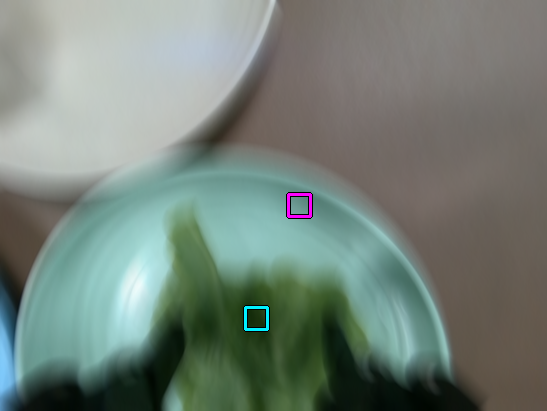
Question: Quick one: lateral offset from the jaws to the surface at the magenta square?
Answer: That's 2.2 cm right.

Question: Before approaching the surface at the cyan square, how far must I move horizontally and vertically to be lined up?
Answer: That's 0.2 cm right and 0.5 cm up.

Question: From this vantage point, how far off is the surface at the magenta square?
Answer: The depth is 16.1 cm.

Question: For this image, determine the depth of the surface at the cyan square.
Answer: About 16.4 cm.

